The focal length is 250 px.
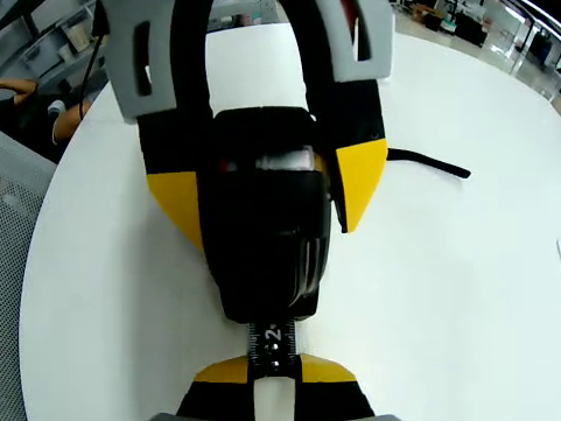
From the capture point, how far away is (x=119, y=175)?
0.19 m

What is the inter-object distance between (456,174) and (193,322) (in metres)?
0.22

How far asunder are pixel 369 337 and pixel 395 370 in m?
0.03

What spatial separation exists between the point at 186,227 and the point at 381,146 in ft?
0.28

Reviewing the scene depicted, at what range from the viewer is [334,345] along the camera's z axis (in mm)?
118

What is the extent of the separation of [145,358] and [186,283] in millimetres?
56

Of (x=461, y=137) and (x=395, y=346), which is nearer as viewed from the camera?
(x=395, y=346)

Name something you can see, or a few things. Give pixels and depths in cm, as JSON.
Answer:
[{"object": "case", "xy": [263, 226], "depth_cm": 7.4}]

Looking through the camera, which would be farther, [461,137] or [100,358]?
[461,137]

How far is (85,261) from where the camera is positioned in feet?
0.48

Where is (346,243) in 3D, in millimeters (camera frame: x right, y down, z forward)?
(41, 20, 148)

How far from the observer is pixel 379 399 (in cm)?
10.0

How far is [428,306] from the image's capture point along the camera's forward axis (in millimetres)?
125

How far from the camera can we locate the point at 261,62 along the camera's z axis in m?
0.27

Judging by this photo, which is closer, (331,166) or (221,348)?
(331,166)

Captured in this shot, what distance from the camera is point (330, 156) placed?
8.9 cm

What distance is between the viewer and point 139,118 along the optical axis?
0.242 ft

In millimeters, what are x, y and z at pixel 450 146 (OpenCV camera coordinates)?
(164, -68, 193)
